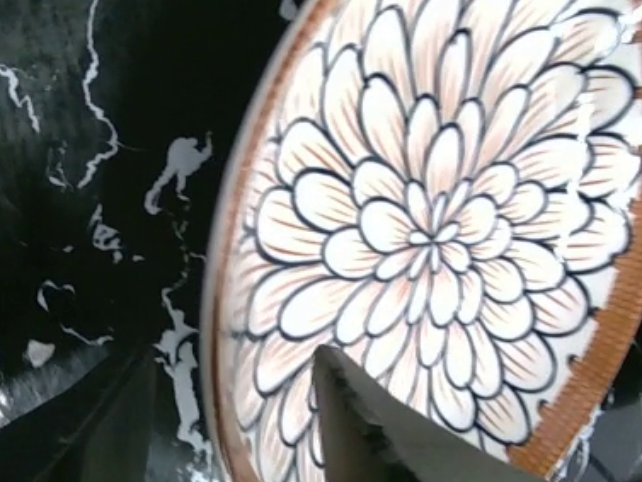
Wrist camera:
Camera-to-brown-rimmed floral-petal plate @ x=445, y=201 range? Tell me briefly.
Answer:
Roughly 0.213 meters from the viewpoint.
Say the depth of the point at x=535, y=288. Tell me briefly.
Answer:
Maybe 0.259 meters.
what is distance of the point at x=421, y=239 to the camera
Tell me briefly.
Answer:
Somewhere near 0.209 meters.
